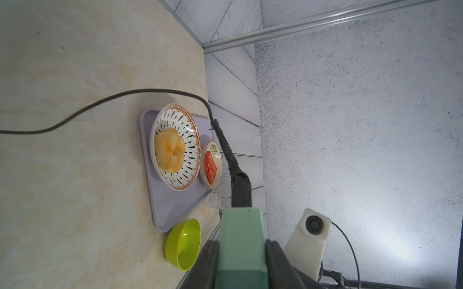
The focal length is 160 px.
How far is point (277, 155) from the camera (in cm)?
72.3
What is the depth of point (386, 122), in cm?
60.8
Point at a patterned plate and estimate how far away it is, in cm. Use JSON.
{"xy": [174, 116], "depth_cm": 42.8}
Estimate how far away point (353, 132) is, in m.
0.639
